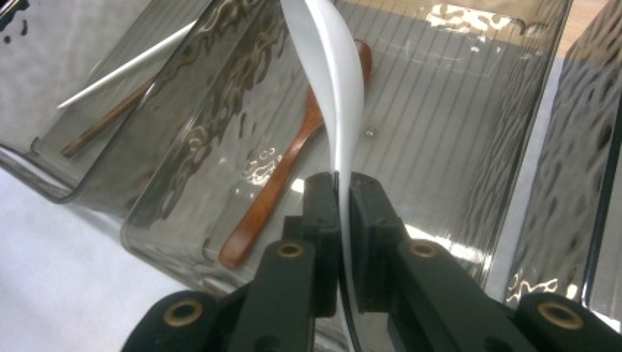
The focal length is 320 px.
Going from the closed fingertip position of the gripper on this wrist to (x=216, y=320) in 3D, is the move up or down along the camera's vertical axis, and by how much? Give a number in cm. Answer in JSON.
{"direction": "down", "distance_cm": 1.8}

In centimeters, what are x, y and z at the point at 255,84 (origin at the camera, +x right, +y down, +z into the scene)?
(-4.1, -6.8, 23.7)

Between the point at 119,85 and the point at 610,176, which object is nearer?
the point at 610,176

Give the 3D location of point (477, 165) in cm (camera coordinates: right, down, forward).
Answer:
(11.0, -0.7, 20.9)

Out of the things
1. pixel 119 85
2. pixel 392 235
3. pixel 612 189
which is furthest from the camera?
pixel 119 85

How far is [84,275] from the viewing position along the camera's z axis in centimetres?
23.0

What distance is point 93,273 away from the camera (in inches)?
9.03

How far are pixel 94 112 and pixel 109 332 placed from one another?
0.18m

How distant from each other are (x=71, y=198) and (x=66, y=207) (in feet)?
0.38

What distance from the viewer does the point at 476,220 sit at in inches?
6.41

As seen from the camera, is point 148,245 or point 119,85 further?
point 119,85

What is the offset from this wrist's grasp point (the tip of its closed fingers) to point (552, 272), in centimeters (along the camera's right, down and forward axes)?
(9.7, 3.6, 2.6)

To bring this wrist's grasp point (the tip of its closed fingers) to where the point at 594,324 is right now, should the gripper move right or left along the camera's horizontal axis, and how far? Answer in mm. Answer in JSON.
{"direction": "right", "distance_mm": 37}

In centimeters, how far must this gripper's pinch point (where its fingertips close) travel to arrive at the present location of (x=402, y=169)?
11.7

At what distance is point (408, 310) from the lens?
0.212 feet

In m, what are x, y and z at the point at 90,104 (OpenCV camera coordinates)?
(-0.194, -0.063, 0.279)

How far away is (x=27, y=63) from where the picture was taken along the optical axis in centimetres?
24.9

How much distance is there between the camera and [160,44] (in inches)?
10.99

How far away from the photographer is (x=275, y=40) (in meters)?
0.25

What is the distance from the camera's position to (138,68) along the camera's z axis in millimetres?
284

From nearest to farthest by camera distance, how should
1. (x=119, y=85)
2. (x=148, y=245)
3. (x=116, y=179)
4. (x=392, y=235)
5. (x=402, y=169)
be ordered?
(x=392, y=235) → (x=148, y=245) → (x=116, y=179) → (x=402, y=169) → (x=119, y=85)

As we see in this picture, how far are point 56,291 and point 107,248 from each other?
0.151ft

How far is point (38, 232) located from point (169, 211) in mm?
157

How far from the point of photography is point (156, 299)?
21.6 centimetres

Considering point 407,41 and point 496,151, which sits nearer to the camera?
point 496,151

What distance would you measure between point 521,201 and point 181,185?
205mm

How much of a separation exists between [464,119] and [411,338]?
19.4 centimetres
